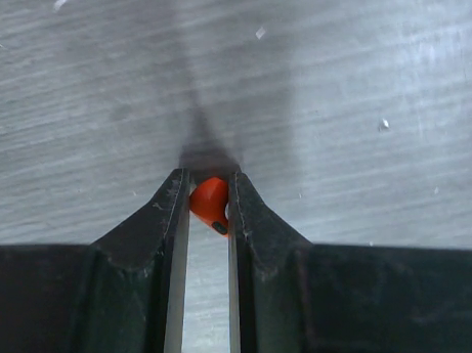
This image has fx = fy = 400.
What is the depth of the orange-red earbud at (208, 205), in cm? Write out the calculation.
Actual size: about 1.7 cm
Edges: (208, 178), (208, 226)
Apparent size = 226 - 178 = 48 px
Depth = focal length * actual size / apparent size = 400 * 1.7 / 48 = 14.2 cm
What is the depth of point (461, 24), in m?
0.12
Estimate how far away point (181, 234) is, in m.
0.10
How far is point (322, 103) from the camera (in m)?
0.14
